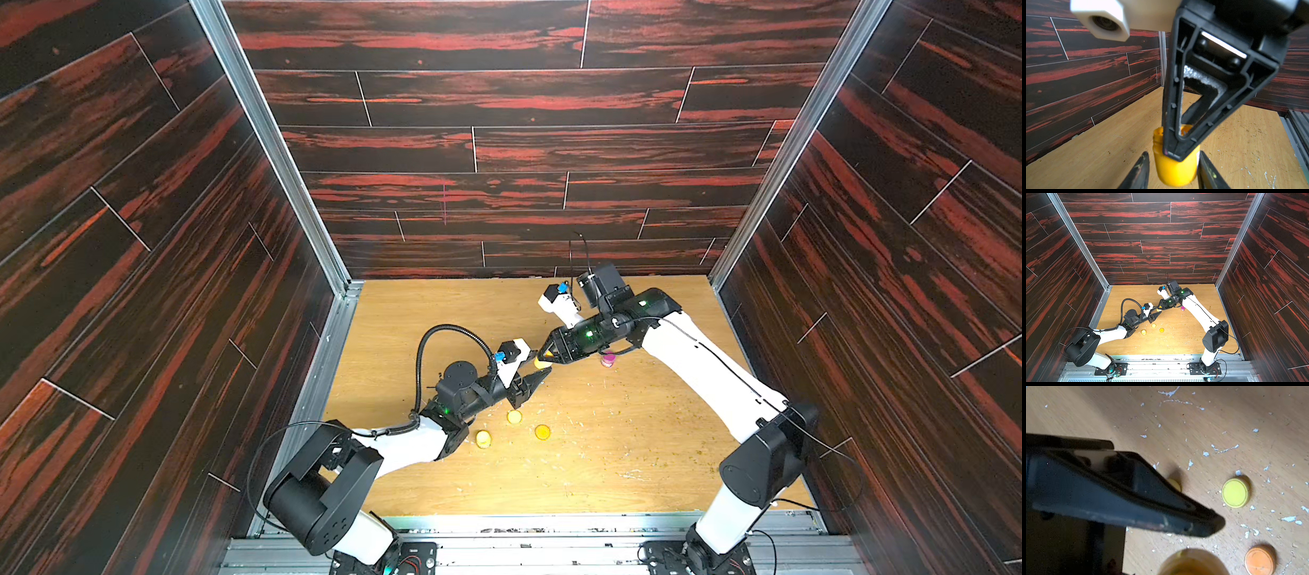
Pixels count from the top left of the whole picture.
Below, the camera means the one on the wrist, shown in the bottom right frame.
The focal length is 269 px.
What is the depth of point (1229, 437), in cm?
33.7
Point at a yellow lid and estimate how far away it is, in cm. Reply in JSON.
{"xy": [1236, 492], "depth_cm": 31.8}
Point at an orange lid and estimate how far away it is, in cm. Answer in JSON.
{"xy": [1259, 563], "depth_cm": 29.9}
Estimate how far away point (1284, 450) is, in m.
0.303
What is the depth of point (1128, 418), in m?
0.420
